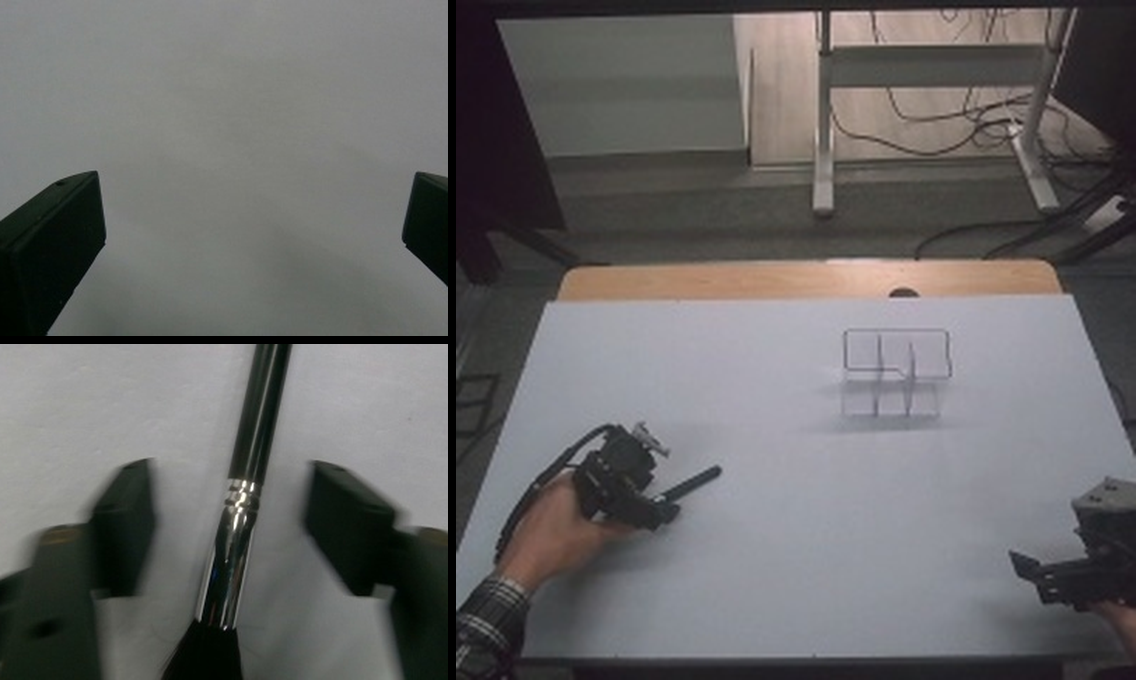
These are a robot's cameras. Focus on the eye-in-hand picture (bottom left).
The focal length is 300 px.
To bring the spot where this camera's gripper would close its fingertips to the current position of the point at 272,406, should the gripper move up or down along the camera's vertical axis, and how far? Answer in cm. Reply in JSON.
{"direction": "up", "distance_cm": 2.9}

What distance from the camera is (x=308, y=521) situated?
9.6cm

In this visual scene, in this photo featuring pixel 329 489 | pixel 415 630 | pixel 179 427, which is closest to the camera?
pixel 415 630

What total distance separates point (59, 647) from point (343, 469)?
0.266 ft

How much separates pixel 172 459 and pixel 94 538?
0.143 feet

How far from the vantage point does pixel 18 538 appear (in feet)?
0.324

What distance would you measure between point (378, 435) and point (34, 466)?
0.388ft

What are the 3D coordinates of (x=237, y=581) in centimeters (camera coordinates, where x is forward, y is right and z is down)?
(8.9, 0.4, 2.0)

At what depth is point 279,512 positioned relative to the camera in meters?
0.105

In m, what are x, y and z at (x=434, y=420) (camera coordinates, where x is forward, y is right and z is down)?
(0.109, 0.074, -0.032)

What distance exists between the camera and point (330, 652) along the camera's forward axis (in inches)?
4.19

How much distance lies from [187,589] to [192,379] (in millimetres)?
71

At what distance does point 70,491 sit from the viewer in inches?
3.94

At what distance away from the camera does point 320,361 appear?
106mm

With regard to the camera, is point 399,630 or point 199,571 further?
point 199,571

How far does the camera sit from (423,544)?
0.064 m

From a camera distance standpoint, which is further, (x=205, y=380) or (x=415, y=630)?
(x=205, y=380)

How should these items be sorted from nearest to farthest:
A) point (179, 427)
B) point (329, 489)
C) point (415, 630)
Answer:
1. point (415, 630)
2. point (329, 489)
3. point (179, 427)

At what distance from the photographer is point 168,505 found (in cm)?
10.2

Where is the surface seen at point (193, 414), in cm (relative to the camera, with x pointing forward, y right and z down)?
(10.3, -1.0, -3.3)

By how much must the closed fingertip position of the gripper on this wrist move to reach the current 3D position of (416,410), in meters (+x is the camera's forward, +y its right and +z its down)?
(0.001, 0.066, -0.031)

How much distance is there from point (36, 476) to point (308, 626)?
0.105 m

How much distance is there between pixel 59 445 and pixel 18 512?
0.086 feet

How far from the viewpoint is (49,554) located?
0.060m

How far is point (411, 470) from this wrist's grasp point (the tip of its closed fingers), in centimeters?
6.5

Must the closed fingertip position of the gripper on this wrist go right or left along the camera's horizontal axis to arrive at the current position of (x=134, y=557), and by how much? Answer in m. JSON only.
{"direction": "left", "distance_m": 0.022}

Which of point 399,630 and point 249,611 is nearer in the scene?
point 399,630
